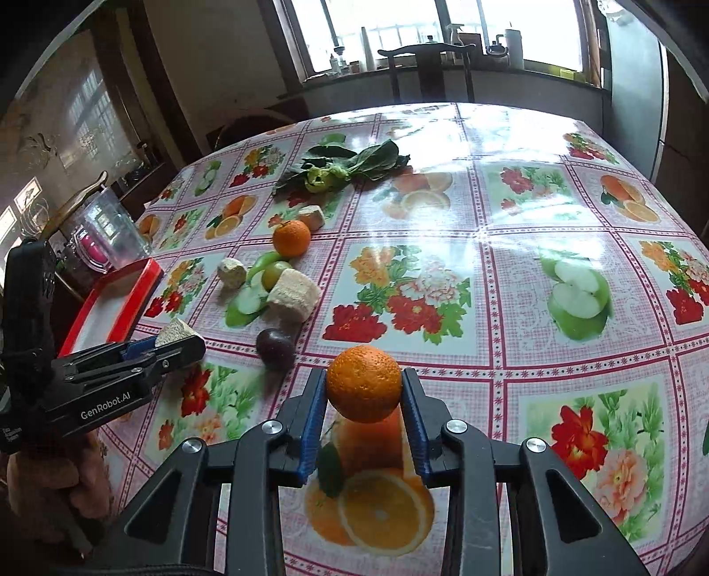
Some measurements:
Moving at the same steady speed straight from the camera, which could the gripper reach last, the orange seen at (363, 375) or the green fruit seen at (271, 273)? the green fruit
In a depth map where nearer surfaces are rendered brighter, which of the orange seen at (363, 375) or the green fruit seen at (271, 273) would appear darker? the green fruit
